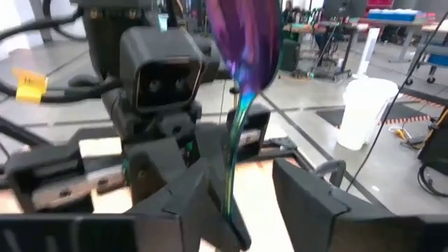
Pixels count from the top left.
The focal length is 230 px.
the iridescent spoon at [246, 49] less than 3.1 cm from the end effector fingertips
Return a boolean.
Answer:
false
